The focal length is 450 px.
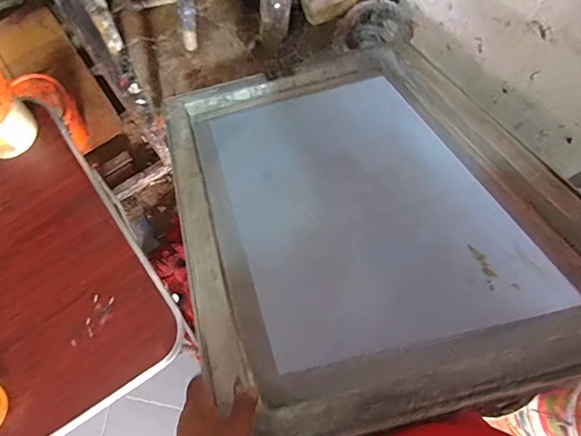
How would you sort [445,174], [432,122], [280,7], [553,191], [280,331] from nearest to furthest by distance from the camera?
[280,331]
[553,191]
[445,174]
[432,122]
[280,7]

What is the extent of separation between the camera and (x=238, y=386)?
428mm

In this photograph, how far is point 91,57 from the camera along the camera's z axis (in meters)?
1.480

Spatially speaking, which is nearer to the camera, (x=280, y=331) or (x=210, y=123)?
(x=280, y=331)

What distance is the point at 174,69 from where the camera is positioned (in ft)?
4.738

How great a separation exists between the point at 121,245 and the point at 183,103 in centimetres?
28.5

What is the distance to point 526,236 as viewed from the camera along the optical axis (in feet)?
1.852

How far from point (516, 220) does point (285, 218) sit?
0.939ft

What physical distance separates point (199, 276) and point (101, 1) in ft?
1.821

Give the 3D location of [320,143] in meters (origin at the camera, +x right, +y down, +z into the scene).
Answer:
(0.041, -0.113, 0.710)

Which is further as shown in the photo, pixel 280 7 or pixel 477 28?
pixel 280 7

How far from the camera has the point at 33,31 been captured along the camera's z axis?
1523mm

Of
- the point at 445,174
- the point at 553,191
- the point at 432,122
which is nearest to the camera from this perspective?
the point at 553,191

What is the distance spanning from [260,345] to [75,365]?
15.91 inches

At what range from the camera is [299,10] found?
60.77 inches

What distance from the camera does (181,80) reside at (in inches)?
57.35

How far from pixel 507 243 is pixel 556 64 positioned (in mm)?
774

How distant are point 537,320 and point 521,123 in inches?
37.45

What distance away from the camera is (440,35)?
55.02 inches

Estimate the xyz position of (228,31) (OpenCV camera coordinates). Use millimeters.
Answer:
(-220, -628, 1554)

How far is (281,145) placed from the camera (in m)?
0.716

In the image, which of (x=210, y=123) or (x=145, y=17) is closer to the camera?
(x=210, y=123)

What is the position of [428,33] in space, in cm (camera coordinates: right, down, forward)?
(39.5, -54.0, 141.9)
